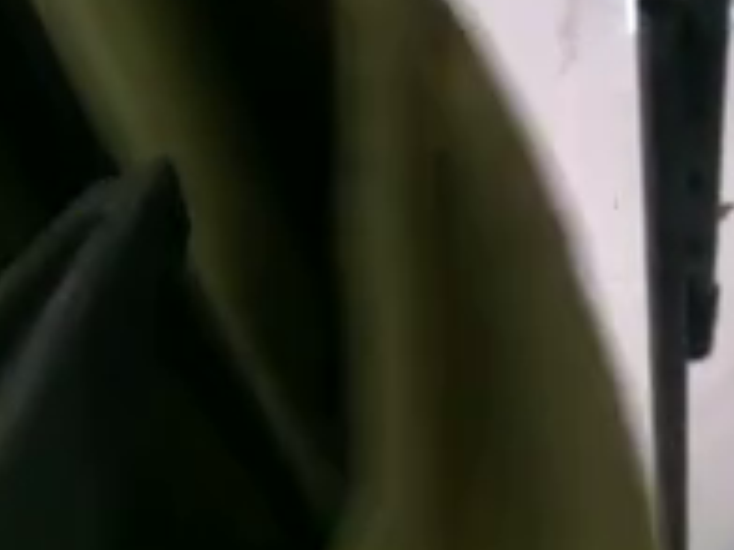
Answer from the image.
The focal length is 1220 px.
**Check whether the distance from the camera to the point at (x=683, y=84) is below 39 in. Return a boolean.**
True

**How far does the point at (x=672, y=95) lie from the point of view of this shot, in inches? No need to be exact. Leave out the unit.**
23

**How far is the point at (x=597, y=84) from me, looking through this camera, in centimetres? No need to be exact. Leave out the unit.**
163

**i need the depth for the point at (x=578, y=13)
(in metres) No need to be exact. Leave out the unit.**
1.73

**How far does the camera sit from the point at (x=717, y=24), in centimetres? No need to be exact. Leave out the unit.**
56

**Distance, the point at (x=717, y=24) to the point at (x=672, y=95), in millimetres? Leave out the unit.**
46

